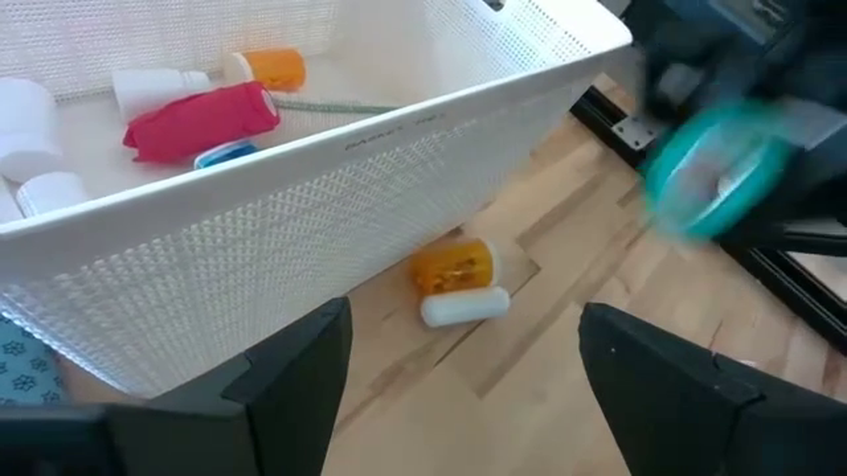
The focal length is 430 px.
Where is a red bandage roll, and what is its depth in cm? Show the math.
Position in the image: (228, 114)
Edges: (135, 147), (269, 98)
Size in pixels = sqrt((269 - 135)**2 + (147 - 98)**2) = 143 px
True size ~ 11.3 cm
Distance = focal length * true size / size in pixels = 430 * 11.3 / 143 = 34.0 cm
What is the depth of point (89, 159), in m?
0.346
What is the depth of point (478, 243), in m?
0.414
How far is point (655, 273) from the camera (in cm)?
55.7
